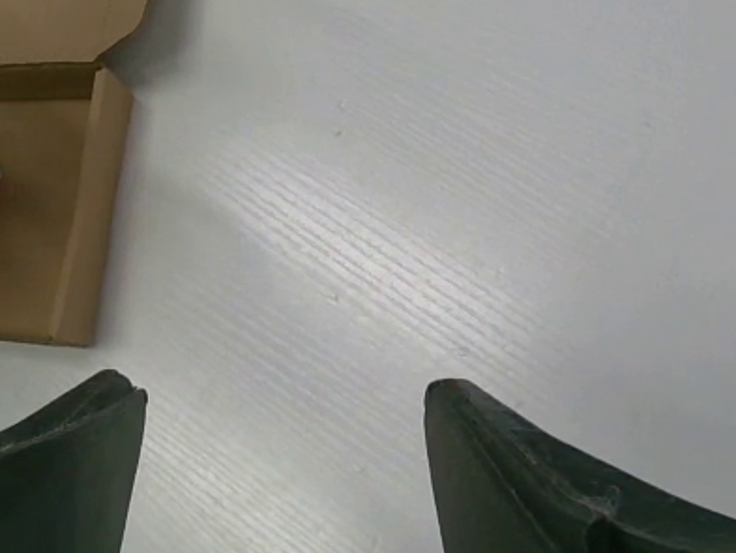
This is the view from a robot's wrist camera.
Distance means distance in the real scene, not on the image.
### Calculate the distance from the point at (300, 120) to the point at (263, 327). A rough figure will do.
roughly 99 mm

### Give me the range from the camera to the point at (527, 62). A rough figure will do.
The point at (527, 62) sits about 331 mm away.

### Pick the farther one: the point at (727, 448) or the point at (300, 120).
The point at (300, 120) is more distant.

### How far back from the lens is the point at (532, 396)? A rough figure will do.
Looks like 303 mm.

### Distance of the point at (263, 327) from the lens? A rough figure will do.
331 mm.

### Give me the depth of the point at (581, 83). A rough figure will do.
Its depth is about 325 mm.

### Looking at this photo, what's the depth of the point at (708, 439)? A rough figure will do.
About 288 mm from the camera.

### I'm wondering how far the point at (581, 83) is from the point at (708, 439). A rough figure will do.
Roughly 153 mm.

